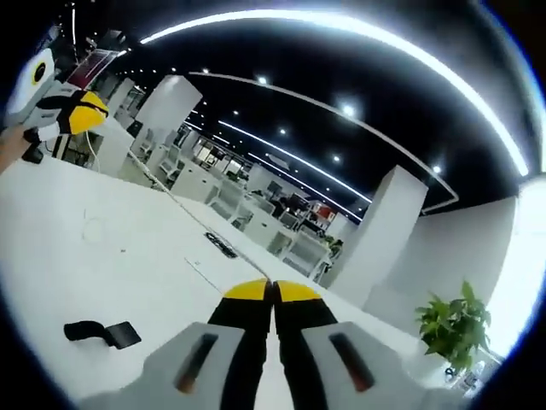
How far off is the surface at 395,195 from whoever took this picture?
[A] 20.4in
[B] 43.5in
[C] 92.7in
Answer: C
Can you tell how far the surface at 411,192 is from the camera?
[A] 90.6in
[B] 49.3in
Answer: A
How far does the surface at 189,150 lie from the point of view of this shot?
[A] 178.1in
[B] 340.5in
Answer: A
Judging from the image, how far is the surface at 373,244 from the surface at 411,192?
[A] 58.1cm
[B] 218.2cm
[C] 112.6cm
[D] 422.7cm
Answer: C
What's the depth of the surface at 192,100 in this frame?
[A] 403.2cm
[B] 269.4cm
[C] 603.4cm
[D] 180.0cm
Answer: A
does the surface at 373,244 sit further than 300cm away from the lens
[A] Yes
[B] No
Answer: B
